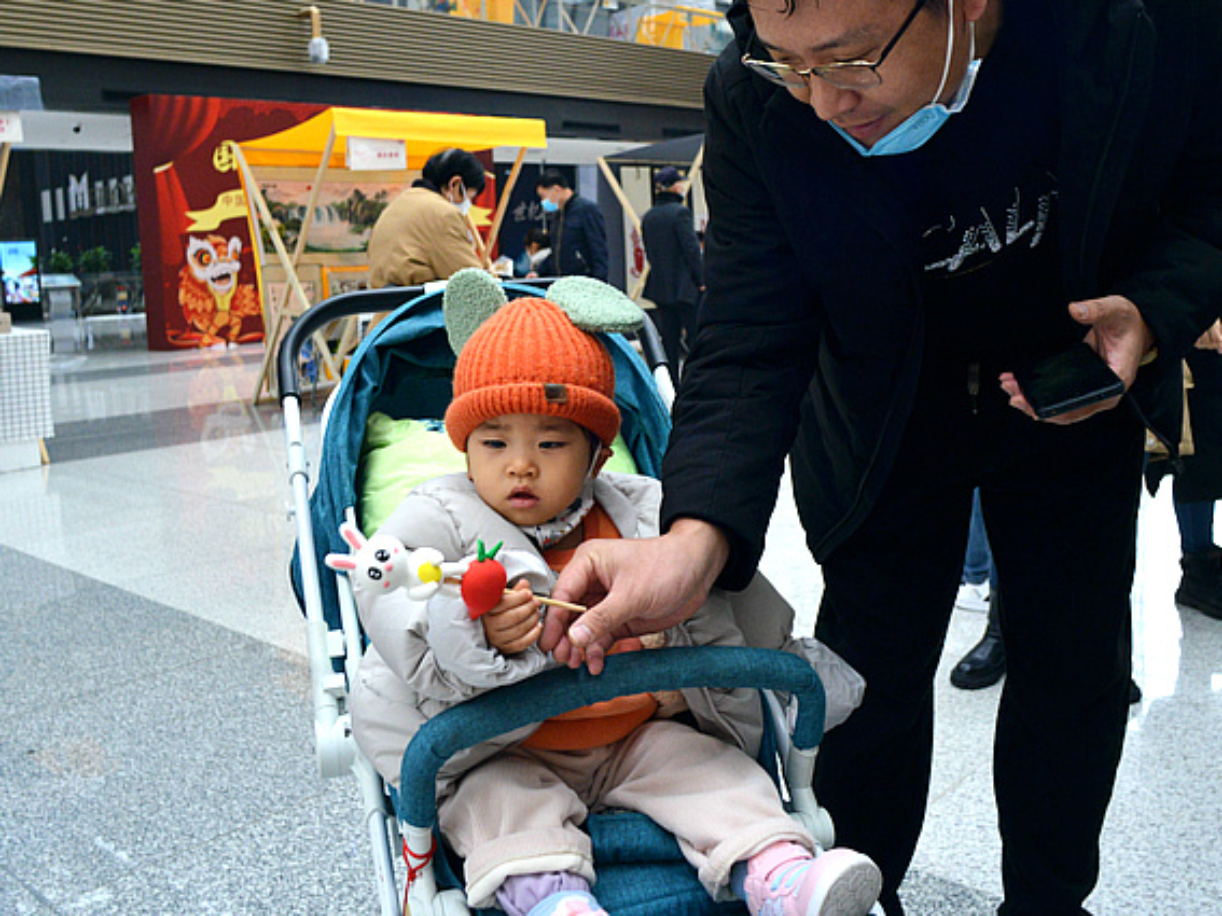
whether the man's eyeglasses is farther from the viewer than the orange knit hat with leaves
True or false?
False.
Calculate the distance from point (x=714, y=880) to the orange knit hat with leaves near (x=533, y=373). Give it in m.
Roughly 0.54 m in a straight line.
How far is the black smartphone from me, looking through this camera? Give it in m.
I'd estimate 1.58 m.
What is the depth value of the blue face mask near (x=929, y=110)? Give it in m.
I'd estimate 1.51 m.
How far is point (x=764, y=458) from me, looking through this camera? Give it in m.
Looks like 1.61 m.
